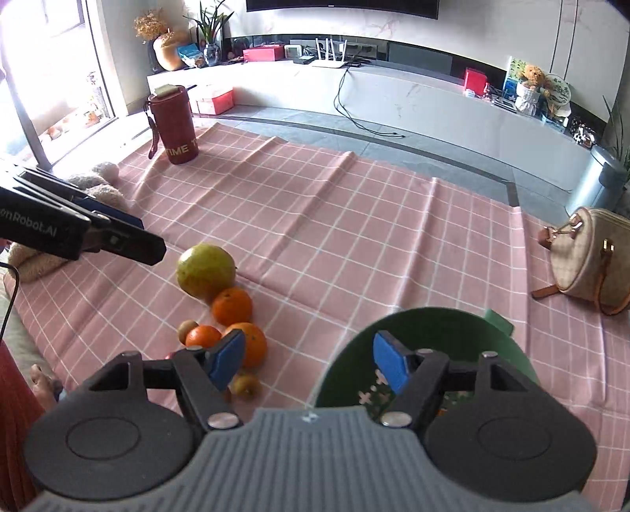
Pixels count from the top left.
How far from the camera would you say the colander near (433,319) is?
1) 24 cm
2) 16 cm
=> 1
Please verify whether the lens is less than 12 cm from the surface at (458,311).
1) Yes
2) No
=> 2
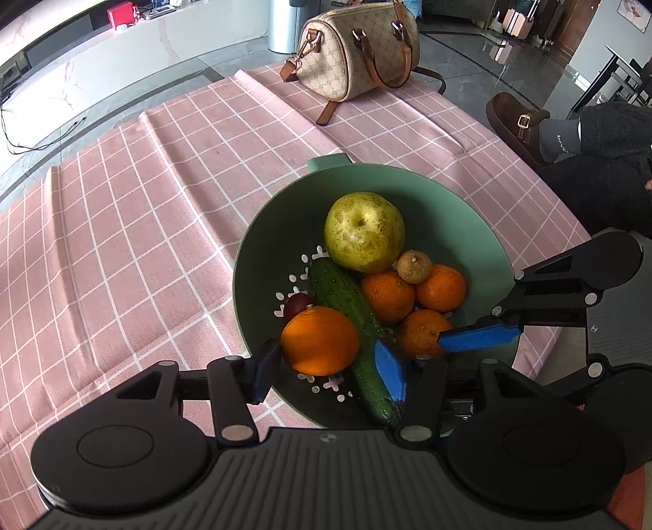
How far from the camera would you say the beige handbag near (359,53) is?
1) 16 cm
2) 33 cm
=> 2
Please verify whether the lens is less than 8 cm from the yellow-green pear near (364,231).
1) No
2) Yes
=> 1
